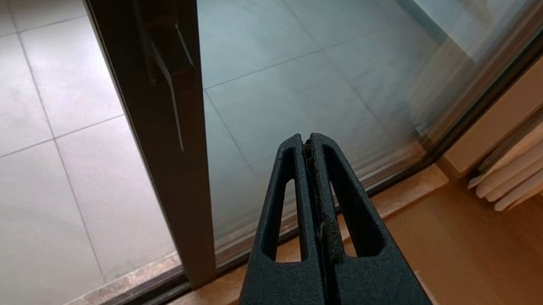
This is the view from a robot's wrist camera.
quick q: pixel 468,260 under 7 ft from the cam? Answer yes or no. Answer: yes
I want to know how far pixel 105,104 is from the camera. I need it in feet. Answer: 4.5
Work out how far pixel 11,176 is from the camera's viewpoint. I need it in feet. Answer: 4.0
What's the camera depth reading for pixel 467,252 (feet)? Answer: 4.2
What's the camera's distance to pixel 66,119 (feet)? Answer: 4.4
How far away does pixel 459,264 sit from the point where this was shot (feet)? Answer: 4.1
